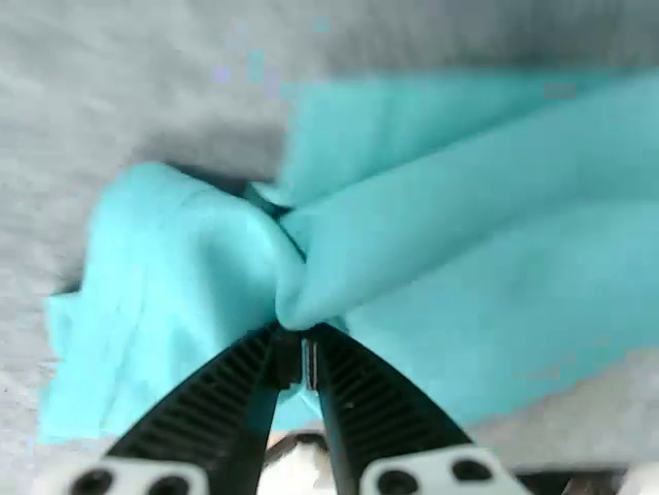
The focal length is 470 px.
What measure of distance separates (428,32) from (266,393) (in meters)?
0.09

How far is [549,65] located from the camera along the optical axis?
0.11 meters

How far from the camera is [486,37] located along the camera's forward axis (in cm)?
10.5

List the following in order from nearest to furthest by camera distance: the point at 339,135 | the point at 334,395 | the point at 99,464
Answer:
the point at 99,464
the point at 334,395
the point at 339,135

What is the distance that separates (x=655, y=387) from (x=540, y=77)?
0.606ft

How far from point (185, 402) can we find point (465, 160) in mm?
87

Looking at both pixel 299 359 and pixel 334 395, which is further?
pixel 299 359

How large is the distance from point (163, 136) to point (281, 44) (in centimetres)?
3.9

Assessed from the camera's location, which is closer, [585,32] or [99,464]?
[99,464]

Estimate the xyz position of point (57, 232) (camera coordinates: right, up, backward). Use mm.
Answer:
(-78, 3, -141)

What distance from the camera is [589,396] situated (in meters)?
0.22

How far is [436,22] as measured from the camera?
102 millimetres

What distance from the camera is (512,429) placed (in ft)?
0.80

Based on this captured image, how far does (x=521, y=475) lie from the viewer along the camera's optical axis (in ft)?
0.95

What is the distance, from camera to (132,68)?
0.353ft

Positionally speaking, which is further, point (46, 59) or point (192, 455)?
point (46, 59)

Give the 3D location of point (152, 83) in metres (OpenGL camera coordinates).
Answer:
(-0.039, 0.037, -0.110)

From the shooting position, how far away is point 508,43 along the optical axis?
4.17 inches

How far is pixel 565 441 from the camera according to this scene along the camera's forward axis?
0.26m

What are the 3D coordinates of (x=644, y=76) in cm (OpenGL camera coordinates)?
(7.7, 3.9, -11.1)

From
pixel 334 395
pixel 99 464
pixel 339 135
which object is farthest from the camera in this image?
pixel 339 135

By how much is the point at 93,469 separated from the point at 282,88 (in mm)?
86

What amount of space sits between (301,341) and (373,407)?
0.03 metres
